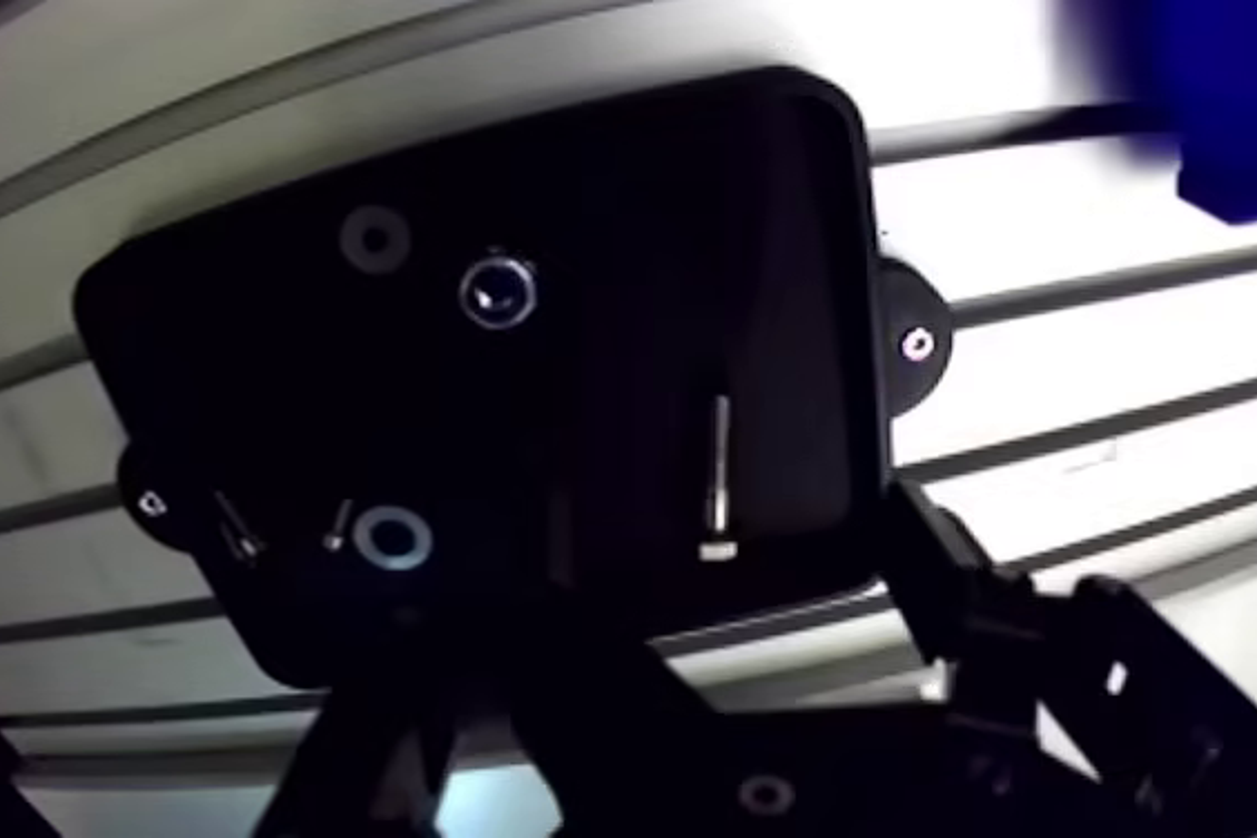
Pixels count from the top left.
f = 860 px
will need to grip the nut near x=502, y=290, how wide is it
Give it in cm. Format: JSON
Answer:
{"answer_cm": 1.8}
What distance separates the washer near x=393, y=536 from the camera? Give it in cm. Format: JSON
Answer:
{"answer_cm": 24.2}
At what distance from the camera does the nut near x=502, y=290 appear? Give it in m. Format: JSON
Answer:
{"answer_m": 0.201}
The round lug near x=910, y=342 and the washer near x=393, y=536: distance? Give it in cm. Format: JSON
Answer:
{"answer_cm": 15.3}
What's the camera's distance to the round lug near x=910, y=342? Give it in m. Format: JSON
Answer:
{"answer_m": 0.211}
